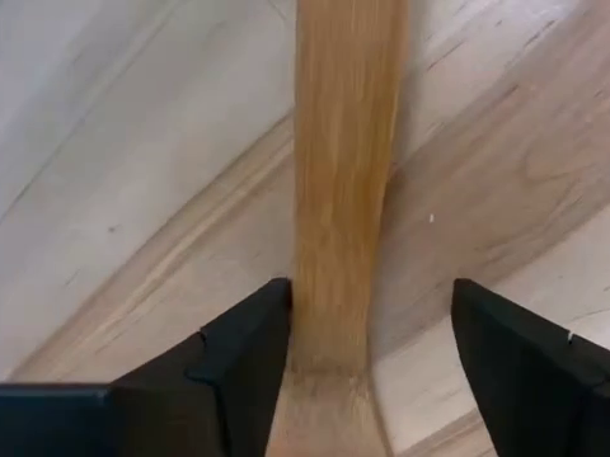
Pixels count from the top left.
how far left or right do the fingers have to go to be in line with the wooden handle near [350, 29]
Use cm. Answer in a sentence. The left/right gap between the gripper fingers and the wooden handle near [350, 29] measures 0.7 cm to the left.
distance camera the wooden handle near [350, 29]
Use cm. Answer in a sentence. From the lens, the wooden handle near [350, 29] is about 7.3 cm away.
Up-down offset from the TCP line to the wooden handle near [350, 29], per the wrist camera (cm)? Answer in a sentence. The TCP, moving up or down in the tool frame to center on the wooden handle near [350, 29], needs to go 6.4 cm up.
